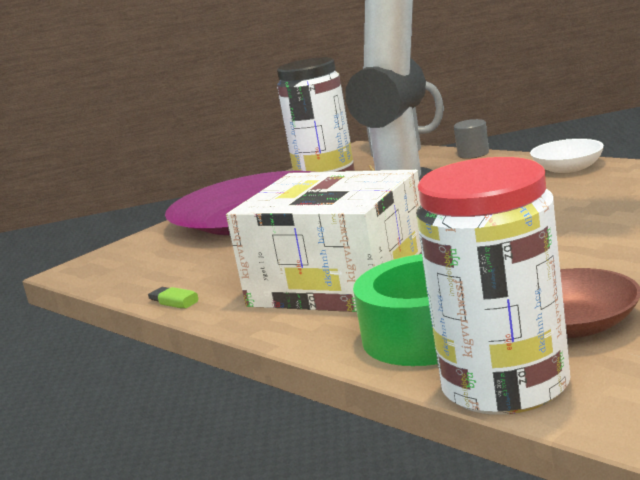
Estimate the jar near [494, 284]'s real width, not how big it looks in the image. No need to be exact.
approximately 85 mm
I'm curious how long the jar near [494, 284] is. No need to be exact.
approximately 167 mm
